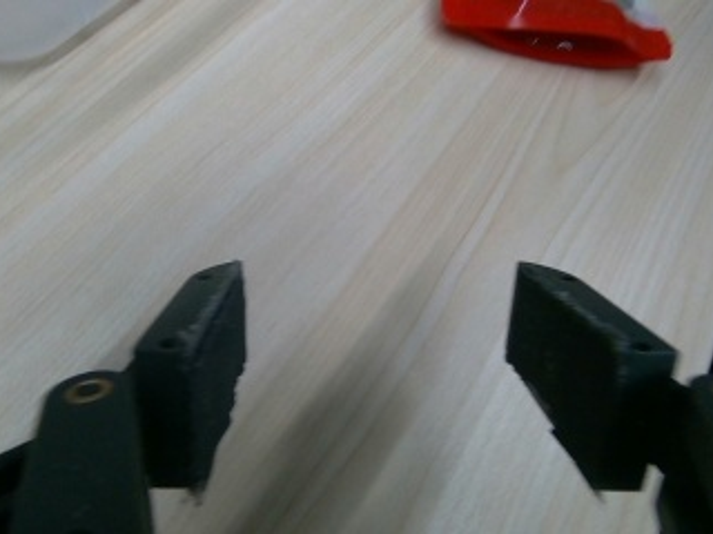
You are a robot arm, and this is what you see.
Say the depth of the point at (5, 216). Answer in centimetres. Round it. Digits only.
13
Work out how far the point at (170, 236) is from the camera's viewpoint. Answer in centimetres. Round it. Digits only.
14
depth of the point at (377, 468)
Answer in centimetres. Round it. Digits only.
13
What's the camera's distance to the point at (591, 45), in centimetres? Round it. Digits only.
19
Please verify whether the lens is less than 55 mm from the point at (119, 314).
no
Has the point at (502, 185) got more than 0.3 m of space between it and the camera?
no
